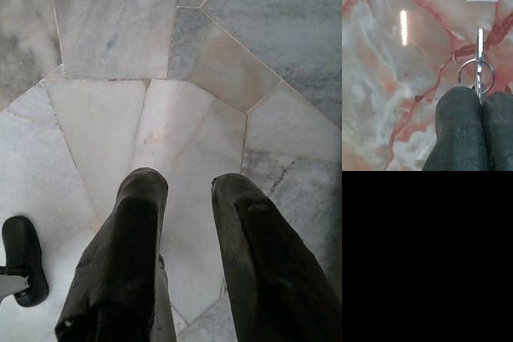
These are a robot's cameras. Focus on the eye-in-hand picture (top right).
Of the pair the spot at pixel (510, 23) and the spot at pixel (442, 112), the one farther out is the spot at pixel (510, 23).
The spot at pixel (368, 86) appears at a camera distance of 38.1 cm.
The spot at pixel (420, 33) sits 31.1 cm from the camera.
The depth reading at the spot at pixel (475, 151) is 6.3 cm.
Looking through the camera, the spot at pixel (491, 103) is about 8.7 cm away.
